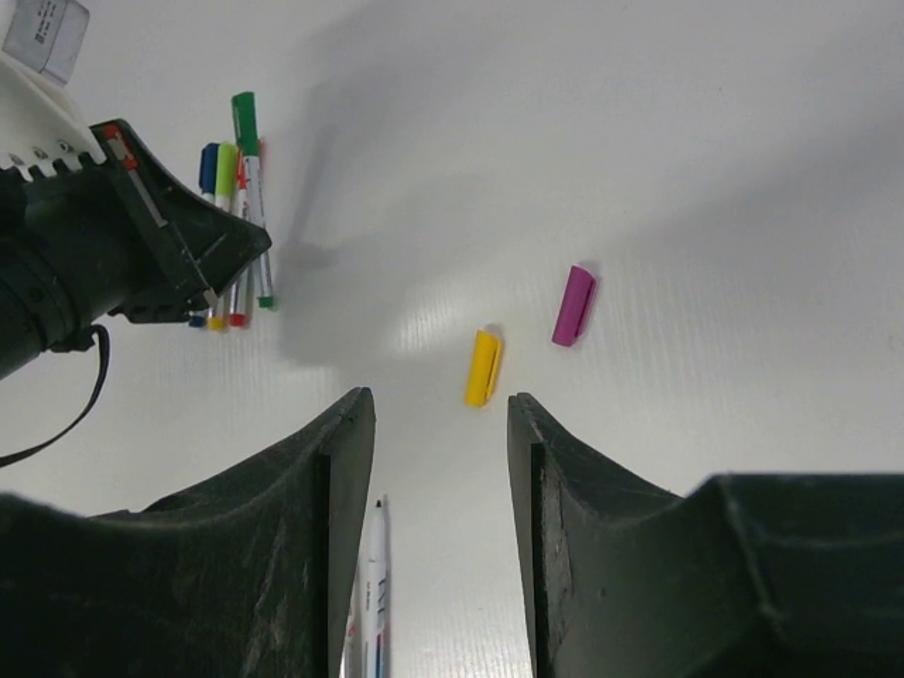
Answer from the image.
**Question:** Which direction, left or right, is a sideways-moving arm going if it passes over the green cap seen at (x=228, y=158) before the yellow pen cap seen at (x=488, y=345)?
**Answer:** right

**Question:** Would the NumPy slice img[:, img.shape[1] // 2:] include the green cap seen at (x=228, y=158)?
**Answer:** no

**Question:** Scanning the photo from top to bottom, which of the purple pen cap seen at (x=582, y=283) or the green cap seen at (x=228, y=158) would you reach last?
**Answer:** the purple pen cap

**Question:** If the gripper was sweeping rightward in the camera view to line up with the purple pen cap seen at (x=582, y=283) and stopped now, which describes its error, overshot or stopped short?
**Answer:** stopped short

